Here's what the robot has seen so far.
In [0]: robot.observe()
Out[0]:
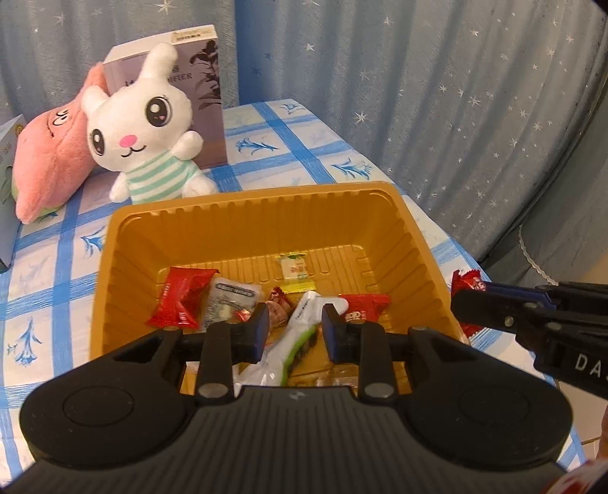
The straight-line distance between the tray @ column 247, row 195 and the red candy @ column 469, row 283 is 7.3 inches.
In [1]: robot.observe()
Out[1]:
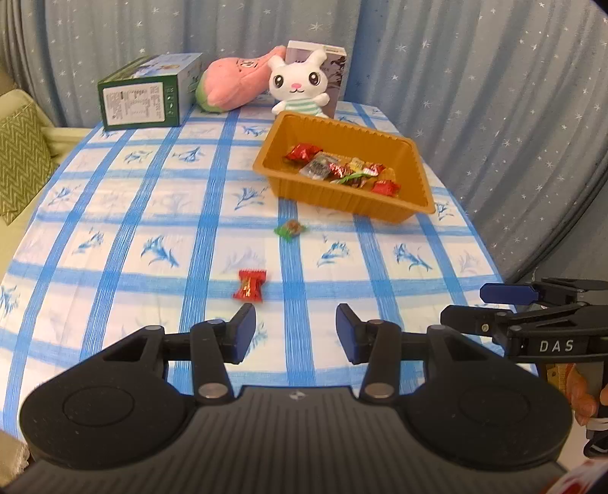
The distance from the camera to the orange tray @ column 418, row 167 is 17.8 inches.
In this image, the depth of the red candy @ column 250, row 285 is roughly 12.3 inches.
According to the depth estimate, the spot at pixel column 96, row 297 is 11.1 inches from the camera.
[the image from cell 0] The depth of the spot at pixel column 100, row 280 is 7.1 inches.
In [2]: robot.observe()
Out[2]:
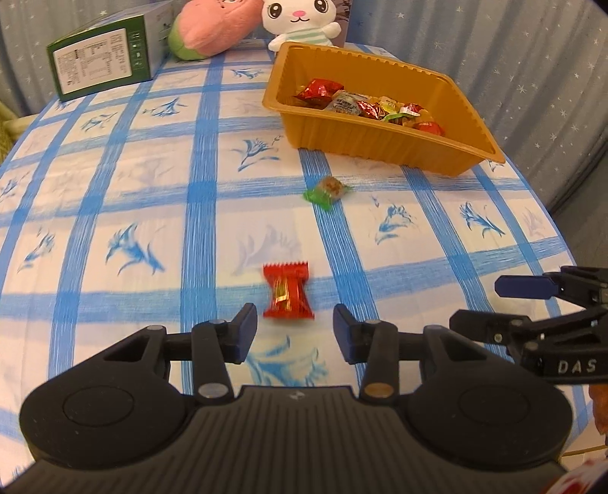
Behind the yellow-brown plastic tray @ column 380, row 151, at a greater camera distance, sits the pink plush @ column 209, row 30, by 3.1 inches.
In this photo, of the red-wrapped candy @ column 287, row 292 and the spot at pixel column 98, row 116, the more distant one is the spot at pixel column 98, row 116.
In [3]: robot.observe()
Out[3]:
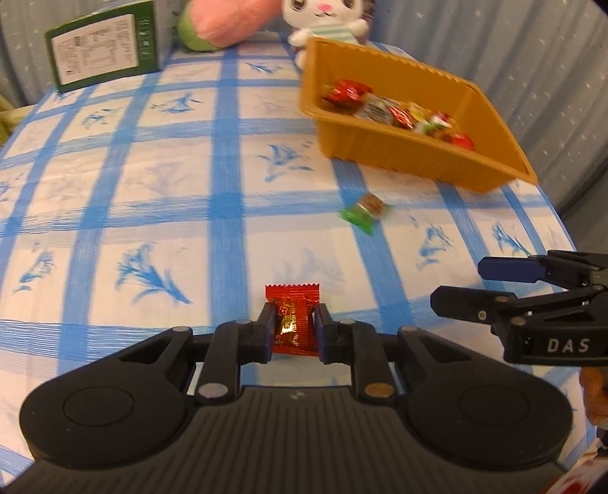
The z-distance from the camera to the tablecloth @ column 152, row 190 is 8.9 inches.
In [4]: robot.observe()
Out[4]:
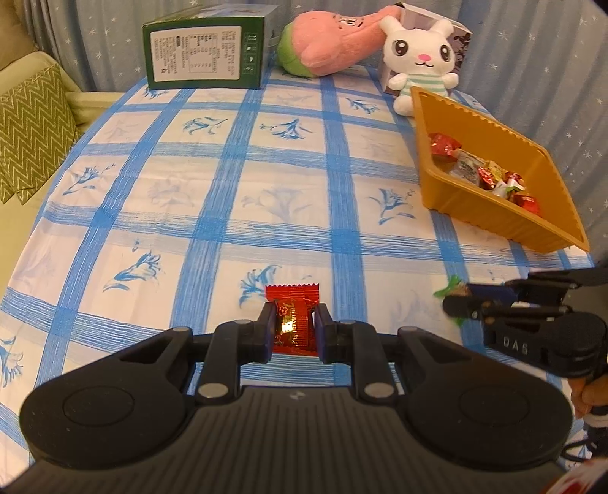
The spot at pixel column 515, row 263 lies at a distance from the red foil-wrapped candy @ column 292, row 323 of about 11.2 inches.
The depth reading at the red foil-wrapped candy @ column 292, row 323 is 5.9 inches.
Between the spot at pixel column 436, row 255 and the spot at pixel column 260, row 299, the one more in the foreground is the spot at pixel column 260, row 299.
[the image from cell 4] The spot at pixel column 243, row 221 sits 10.0 inches from the camera.
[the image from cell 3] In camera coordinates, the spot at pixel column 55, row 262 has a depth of 6.8 inches.
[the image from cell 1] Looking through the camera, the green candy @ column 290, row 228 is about 15.2 inches away.
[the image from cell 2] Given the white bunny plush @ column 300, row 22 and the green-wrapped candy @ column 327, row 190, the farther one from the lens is the white bunny plush.
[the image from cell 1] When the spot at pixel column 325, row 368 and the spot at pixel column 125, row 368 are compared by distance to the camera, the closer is the spot at pixel column 125, row 368.
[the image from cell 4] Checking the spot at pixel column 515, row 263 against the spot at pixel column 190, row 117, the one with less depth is the spot at pixel column 515, row 263.
